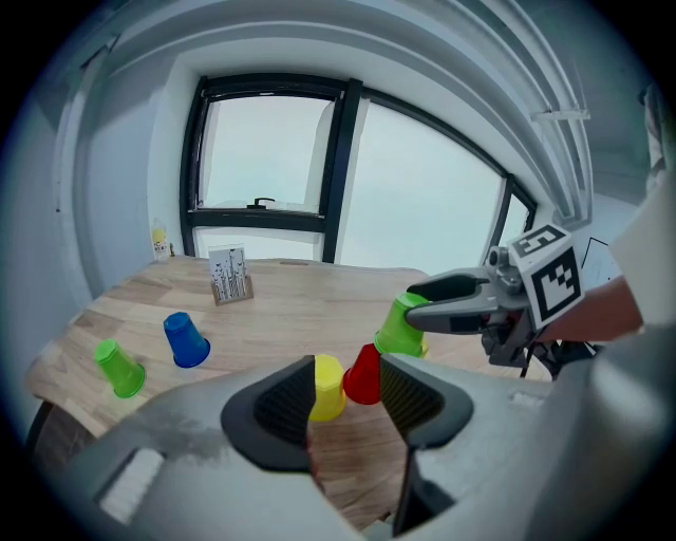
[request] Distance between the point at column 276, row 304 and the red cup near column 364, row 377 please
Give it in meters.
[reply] 0.292 meters
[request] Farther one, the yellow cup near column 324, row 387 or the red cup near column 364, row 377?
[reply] the red cup
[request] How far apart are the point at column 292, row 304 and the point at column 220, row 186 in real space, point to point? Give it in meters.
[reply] 0.953 meters
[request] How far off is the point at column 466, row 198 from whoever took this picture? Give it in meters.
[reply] 1.052 meters
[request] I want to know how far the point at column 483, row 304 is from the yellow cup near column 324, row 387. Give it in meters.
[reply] 0.183 meters
